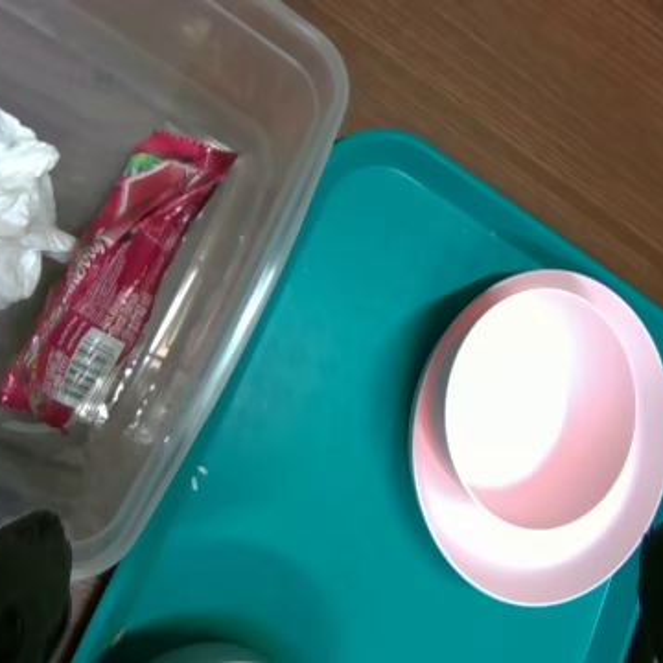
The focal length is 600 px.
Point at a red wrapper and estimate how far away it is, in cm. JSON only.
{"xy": [94, 314], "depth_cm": 24.3}
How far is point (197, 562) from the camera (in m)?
0.27
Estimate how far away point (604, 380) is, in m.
0.34
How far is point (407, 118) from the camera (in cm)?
32.6
